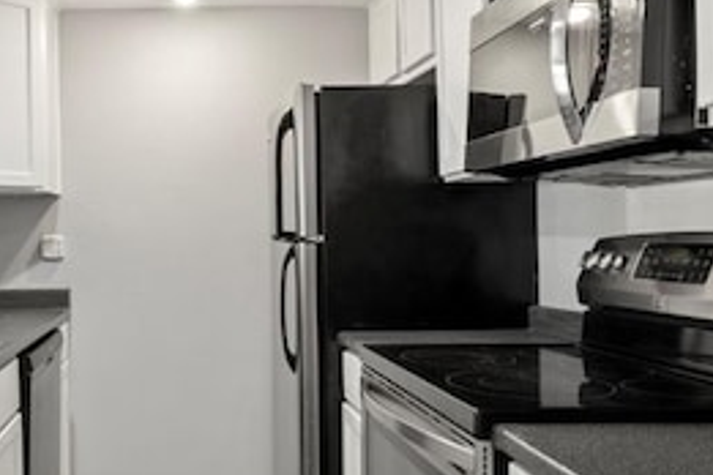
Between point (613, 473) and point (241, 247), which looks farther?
point (241, 247)

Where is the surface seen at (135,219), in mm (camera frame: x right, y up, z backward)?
(-966, 76, -3400)

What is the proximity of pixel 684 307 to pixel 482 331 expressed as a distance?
2.92 ft

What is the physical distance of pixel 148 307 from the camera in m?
3.41

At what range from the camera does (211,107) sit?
3463 millimetres

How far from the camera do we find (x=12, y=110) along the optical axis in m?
2.84

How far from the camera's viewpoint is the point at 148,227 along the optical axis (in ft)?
11.2

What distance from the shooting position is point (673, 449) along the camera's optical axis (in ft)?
4.20

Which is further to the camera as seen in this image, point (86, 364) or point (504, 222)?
point (86, 364)

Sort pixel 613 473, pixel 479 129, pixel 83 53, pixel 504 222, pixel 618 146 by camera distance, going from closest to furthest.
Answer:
pixel 613 473 < pixel 618 146 < pixel 479 129 < pixel 504 222 < pixel 83 53

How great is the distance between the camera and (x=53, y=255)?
10.8 ft

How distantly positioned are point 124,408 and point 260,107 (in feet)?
4.69

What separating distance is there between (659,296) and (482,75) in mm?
681

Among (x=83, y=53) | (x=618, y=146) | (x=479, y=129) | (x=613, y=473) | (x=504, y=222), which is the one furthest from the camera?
(x=83, y=53)

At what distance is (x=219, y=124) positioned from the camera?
137 inches

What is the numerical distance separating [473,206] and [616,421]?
4.47ft

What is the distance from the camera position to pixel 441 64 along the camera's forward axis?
2.66 metres

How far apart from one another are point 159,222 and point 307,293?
1060mm

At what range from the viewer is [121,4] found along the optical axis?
328 centimetres

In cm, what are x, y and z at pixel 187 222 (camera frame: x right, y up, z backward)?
(-74, 7, -344)

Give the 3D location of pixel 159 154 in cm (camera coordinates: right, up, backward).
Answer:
(-86, 36, -341)

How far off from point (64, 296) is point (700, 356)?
8.04 feet
